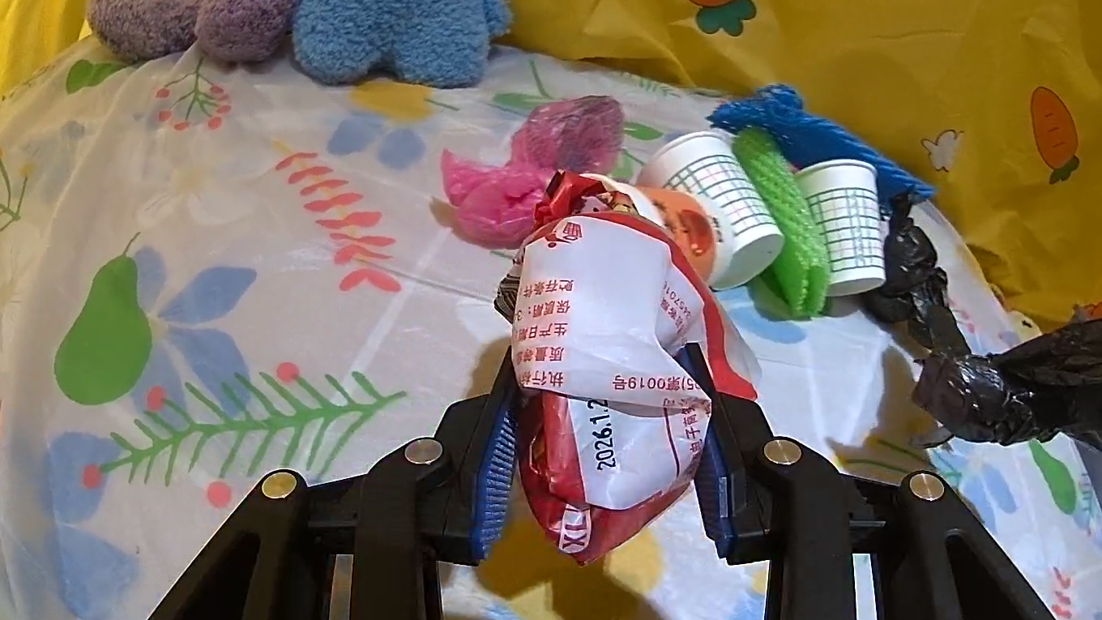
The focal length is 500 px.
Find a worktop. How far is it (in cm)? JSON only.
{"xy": [205, 227], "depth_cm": 19.0}
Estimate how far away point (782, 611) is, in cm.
4.4
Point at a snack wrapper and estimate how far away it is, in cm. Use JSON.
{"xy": [610, 373], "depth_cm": 8.7}
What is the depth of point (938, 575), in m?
0.043
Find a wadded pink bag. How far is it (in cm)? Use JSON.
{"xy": [521, 170], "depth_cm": 24.9}
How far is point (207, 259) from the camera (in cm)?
17.8
